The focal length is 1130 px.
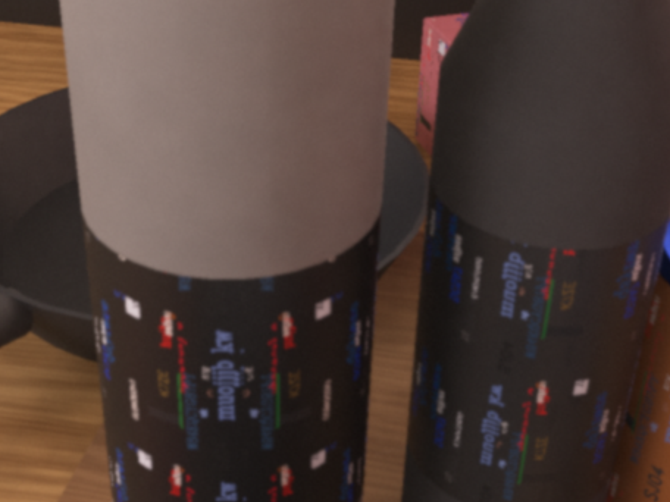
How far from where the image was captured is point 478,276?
1.118 feet

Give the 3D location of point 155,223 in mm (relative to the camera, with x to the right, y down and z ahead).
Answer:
(-46, -7, 294)

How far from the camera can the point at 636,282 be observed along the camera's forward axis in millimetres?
342

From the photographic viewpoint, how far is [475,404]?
36.6 centimetres

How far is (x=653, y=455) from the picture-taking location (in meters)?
0.401

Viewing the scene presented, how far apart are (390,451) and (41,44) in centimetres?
45.3

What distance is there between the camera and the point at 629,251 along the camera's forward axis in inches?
13.03

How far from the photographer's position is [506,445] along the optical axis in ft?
1.214

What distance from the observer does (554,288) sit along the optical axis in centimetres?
33.3

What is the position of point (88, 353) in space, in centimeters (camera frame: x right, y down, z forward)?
(-10.8, 4.5, 49.9)

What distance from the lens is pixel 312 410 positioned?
1.102 feet

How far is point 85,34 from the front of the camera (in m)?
0.276

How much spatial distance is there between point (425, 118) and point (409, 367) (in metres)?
0.204

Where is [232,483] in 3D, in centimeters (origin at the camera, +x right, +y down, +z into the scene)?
(-3.1, 7.0, 34.2)
